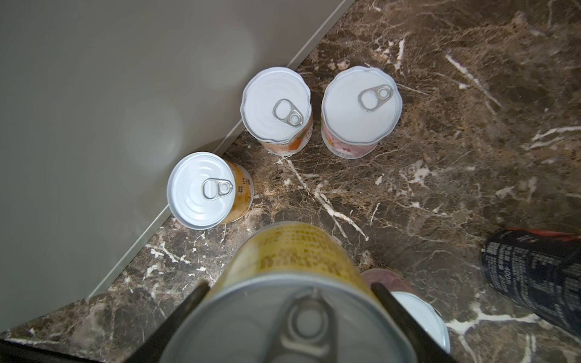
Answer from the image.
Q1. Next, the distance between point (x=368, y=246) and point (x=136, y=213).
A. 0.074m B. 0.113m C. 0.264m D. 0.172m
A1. C

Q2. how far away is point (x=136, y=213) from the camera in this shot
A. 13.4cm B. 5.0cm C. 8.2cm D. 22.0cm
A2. D

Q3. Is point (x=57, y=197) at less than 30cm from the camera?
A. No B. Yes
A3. B

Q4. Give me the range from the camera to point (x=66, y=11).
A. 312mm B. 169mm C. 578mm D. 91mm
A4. D

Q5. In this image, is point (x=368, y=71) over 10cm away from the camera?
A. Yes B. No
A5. A

